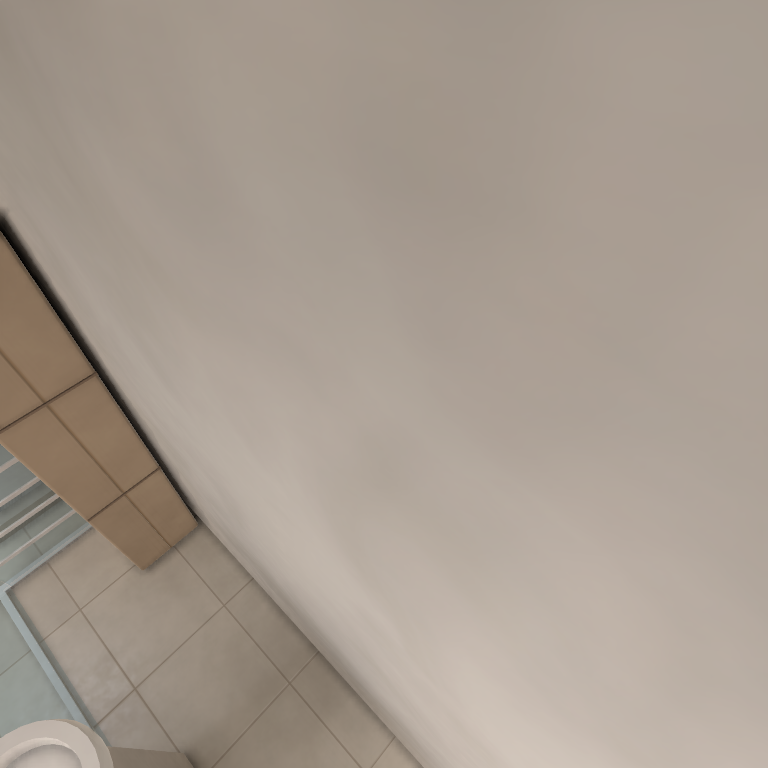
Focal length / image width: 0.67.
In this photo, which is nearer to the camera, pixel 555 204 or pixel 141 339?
pixel 555 204

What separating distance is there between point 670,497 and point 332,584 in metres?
0.777

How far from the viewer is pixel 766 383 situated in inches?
6.04

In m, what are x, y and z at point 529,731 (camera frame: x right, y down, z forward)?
(0.157, 0.376, 0.566)

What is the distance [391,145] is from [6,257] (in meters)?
1.189

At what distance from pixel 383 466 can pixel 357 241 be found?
202 mm

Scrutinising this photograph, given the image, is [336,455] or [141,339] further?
[141,339]

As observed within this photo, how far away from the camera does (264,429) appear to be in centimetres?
59.6

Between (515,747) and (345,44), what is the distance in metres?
0.766

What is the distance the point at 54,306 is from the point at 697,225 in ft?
5.122

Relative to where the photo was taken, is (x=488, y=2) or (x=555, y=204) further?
(x=555, y=204)

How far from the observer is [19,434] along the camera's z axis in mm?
1349

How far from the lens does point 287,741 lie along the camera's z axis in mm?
1853

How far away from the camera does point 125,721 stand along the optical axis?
1873 mm

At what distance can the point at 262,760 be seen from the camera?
5.966ft

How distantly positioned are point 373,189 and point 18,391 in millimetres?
1380

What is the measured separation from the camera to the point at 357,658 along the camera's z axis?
1.282 meters

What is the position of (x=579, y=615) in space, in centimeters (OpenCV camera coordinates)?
(12.1, 14.3, 32.4)

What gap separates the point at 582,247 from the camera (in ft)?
0.556

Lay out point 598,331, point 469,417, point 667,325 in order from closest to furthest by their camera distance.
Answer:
point 667,325 < point 598,331 < point 469,417

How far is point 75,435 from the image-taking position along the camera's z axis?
1490 millimetres

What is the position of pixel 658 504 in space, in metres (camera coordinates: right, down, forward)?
(0.113, 0.050, 0.216)

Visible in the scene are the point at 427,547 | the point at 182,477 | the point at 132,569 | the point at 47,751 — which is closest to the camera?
the point at 427,547
